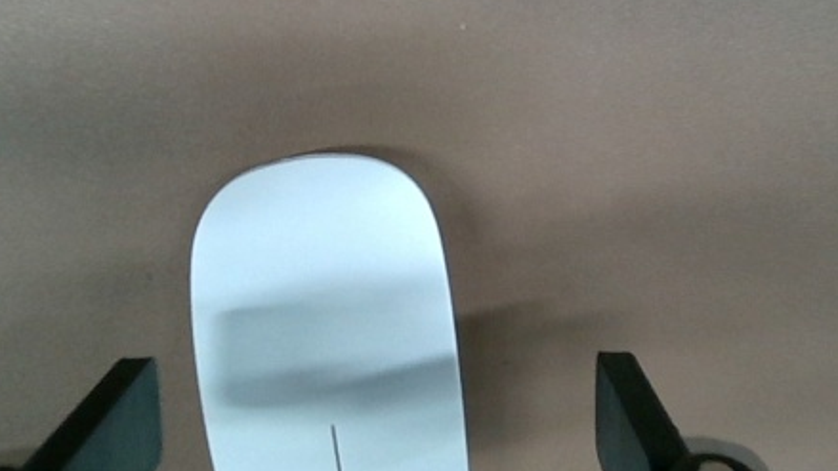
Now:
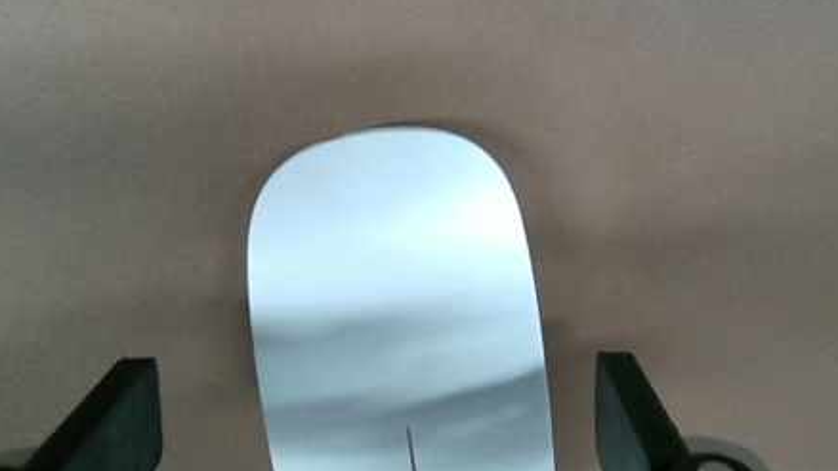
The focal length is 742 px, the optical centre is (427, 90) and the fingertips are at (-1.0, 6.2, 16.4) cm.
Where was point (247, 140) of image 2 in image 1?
[196, 161]
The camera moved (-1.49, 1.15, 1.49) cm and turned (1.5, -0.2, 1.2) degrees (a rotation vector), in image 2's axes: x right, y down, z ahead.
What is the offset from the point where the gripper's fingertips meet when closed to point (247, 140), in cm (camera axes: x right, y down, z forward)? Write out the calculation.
Same point in image 1: (196, 161)
Lens distortion: small
Corrected for the turn = (196, 161) rotated by (-1.5, 0.2, -1.2) degrees = (200, 185)
Disparity in x = 200 - 247 = -47 px
Pixels from centre = 200 - 427 = -227 px
Depth = (focal length * move right - pixels from centre * move ahead) / disparity = (742 * (-1.49) - (-227) * 1.49) / (-47) = (-1105.58 - (-338.23)) / (-47) = -767.35 / (-47) = 16.3 cm
Right of the camera = (x - centre x) * depth / focal length = (247 - 427) * 16.3 / 742 = -4.0 cm
Down from the camera = (y - centre y) * depth / focal length = (140 - 90) * 16.3 / 742 = 1.1 cm
From the fingertips = (right, down, depth) - fingertips = (-4.0, 1.1, 16.3) - (-1.0, 6.2, 16.4) = (-3.0, -5.1, -0.1) cm
Would the fingertips close on that exact spot? no
